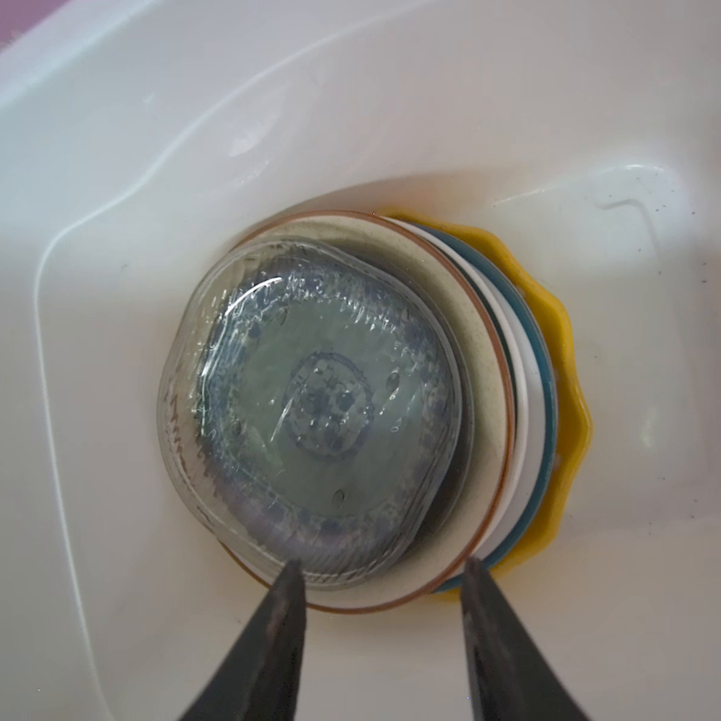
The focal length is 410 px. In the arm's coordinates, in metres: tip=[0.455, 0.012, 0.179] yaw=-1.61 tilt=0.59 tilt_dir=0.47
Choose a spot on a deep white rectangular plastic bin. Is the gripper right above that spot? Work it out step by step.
Deep white rectangular plastic bin: pixel (703, 156)
Going straight down, the gripper lands at: (439, 478)
Gap right in the picture ≈ 0.123 m
Gap up in the picture ≈ 0.144 m
Picture right, in the arm's axes = (cos(yaw), sin(yaw)) = (cos(-1.61), sin(-1.61)) = (-0.039, -0.999)
Picture up, in the arm's axes = (-sin(yaw), cos(yaw)) = (0.999, -0.039)
Move = gap right · picture right + gap up · picture up = 0.123 · (-0.039, -0.999) + 0.144 · (0.999, -0.039) = (0.139, -0.128) m
Target = tip + move = (0.455, 0.012) + (0.139, -0.128) = (0.594, -0.116) m
Length of the move = √(0.139² + (-0.128)²) = 0.189 m
Lined up (within 0.02 m)? 0.189 ≥ 0.02, so no
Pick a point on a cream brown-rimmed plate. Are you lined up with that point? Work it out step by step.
Cream brown-rimmed plate: pixel (366, 236)
Going straight down, the gripper lands at: (439, 478)
Gap right in the picture ≈ -0.030 m
Gap up in the picture ≈ 0.103 m
Picture right, in the arm's axes = (cos(yaw), sin(yaw)) = (cos(-1.61), sin(-1.61)) = (-0.039, -0.999)
Picture up, in the arm's axes = (-sin(yaw), cos(yaw)) = (0.999, -0.039)
Move = gap right · picture right + gap up · picture up = -0.030 · (-0.039, -0.999) + 0.103 · (0.999, -0.039) = (0.104, 0.026) m
Target = tip + move = (0.455, 0.012) + (0.104, 0.026) = (0.559, 0.038) m
Length of the move = √(0.104² + 0.026²) = 0.107 m
Lined up (within 0.02 m)? 0.107 ≥ 0.02, so no
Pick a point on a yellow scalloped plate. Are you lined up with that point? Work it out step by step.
Yellow scalloped plate: pixel (575, 424)
Going straight down, the gripper lands at: (439, 478)
Gap right in the picture ≈ 0.059 m
Gap up in the picture ≈ 0.022 m
Picture right, in the arm's axes = (cos(yaw), sin(yaw)) = (cos(-1.61), sin(-1.61)) = (-0.039, -0.999)
Picture up, in the arm's axes = (-sin(yaw), cos(yaw)) = (0.999, -0.039)
Move = gap right · picture right + gap up · picture up = 0.059 · (-0.039, -0.999) + 0.022 · (0.999, -0.039) = (0.020, -0.060) m
Target = tip + move = (0.455, 0.012) + (0.020, -0.060) = (0.475, -0.048) m
Length of the move = √(0.020² + (-0.060)²) = 0.063 m
Lined up (within 0.02 m)? 0.063 ≥ 0.02, so no
